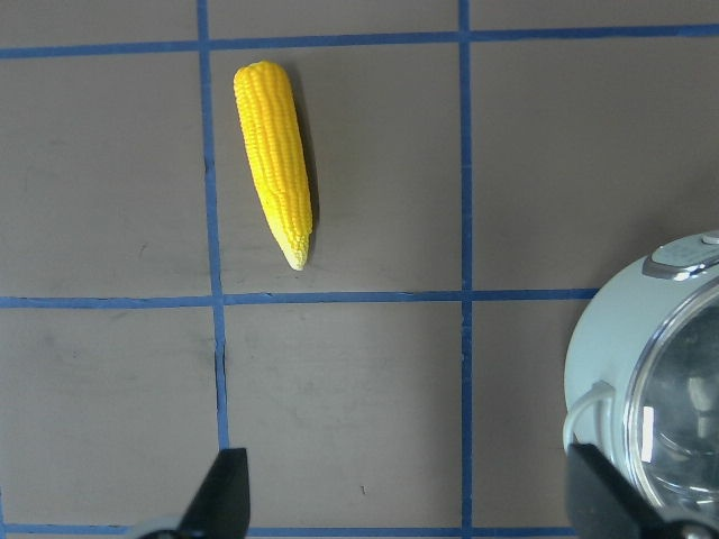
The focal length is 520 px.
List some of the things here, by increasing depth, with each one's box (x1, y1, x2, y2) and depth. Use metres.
1. white pot with glass lid: [564, 231, 719, 521], 0.365 m
2. yellow toy corn: [234, 61, 312, 271], 0.439 m

